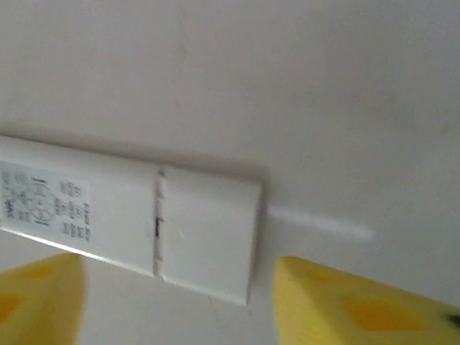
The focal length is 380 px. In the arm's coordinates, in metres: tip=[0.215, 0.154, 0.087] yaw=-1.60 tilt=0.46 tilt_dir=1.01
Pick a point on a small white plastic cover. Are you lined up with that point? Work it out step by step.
Small white plastic cover: at (209, 210)
Spot straight below the gripper: (240, 189)
Offset right in the picture ≈ -0.012 m
Offset up in the picture ≈ -0.010 m
Picture right, in the arm's axes = (cos(yaw), sin(yaw)) = (cos(-1.60), sin(-1.60)) = (-0.029, -1.000)
Picture up, in the arm's axes = (-sin(yaw), cos(yaw)) = (1.000, -0.029)
Move = offset right × picture right + offset up × picture up = -0.012 × (-0.029, -1.000) + (-0.010) × (1.000, -0.029) = (-0.010, 0.012) m
New position = tip + move = (0.215, 0.154) + (-0.010, 0.012) = (0.205, 0.166) m
Distance to move = √((-0.010)² + 0.012²) = 0.016 m
Lined up (within 0.02 m)? 0.016 < 0.02, so yes
